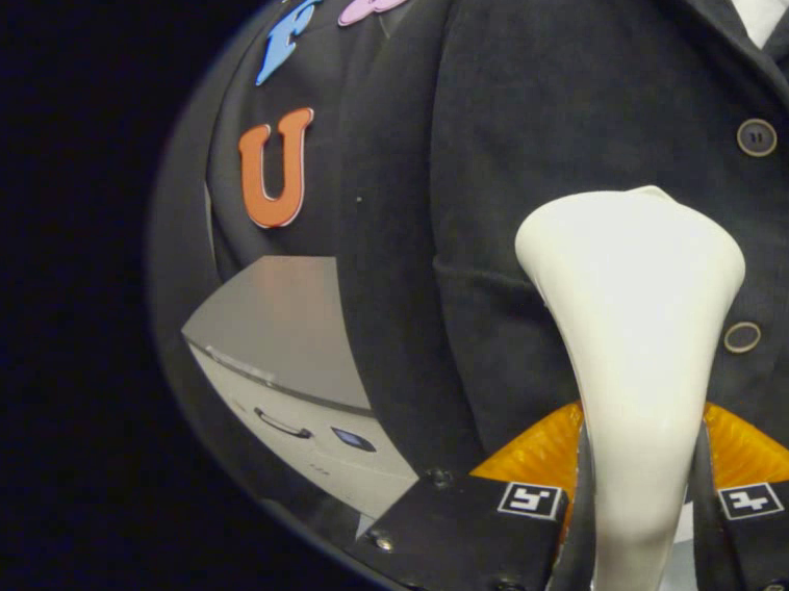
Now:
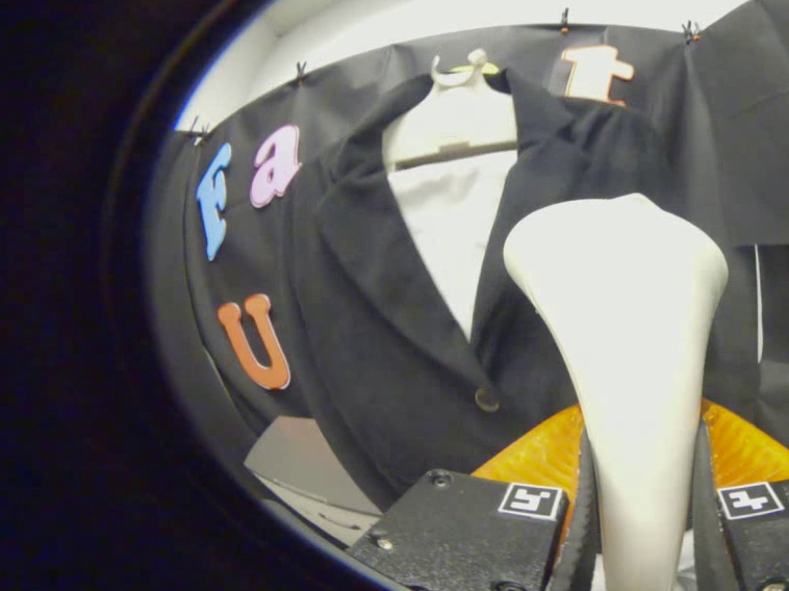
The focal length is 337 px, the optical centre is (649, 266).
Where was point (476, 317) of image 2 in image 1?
[781, 42]
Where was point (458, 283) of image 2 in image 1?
[758, 11]
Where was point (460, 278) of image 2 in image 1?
[761, 8]
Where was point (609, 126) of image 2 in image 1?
out of view
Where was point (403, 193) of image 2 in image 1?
out of view
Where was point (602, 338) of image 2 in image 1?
moved
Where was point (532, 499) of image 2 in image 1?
on the gripper
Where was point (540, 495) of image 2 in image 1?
on the gripper
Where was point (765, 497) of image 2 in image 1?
on the gripper
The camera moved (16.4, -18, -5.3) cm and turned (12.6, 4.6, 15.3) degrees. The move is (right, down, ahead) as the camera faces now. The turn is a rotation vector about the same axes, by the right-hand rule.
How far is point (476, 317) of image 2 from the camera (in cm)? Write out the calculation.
Same point in image 1: (781, 42)
Lens distortion: too large to triangulate
Depth ≈ 23.5 cm
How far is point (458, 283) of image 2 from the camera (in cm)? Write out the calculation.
Same point in image 1: (758, 11)
Lens distortion: too large to triangulate
Depth ≈ 23.9 cm
